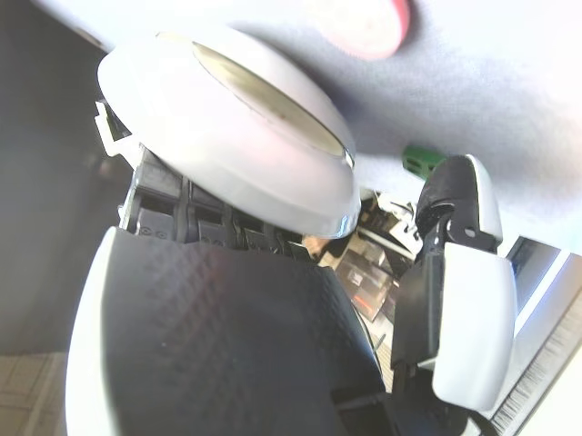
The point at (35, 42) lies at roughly 0.627 m from the camera.
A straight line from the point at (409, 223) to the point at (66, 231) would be 1.092 m long.
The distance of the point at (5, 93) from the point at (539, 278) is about 1.087 m.
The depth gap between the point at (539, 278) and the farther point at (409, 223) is 0.622 m.
